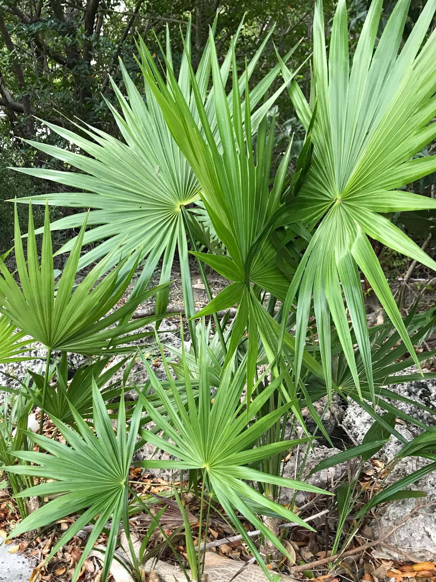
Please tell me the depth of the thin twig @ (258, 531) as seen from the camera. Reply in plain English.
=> Estimated at 50.1 in.
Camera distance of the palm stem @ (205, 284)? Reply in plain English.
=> It's about 48.6 in away.
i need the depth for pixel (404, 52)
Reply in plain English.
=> It's 36.9 in away.
